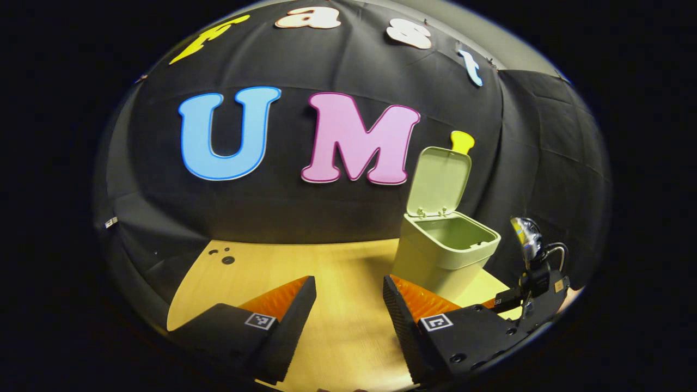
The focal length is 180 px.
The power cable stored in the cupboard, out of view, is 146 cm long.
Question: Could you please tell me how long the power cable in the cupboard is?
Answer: The power cable in the cupboard is 146 cm long.

Question: Give me the range from the camera to the pale green desktop bin at x=443, y=253.
Answer: 26.8 cm

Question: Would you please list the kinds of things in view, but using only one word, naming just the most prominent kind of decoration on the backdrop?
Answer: Letters

Question: Check whether the distance from the camera to the spot at x=330, y=100 is below 30 cm. True or false?
Answer: false

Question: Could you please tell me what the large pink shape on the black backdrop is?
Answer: It is a cut-out of the letter M.

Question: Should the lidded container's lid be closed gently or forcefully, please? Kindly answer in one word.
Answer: Gently

Question: From where the camera sits, does the spot at x=360, y=266 lie nearer than the spot at x=285, y=273? True or false?
Answer: false

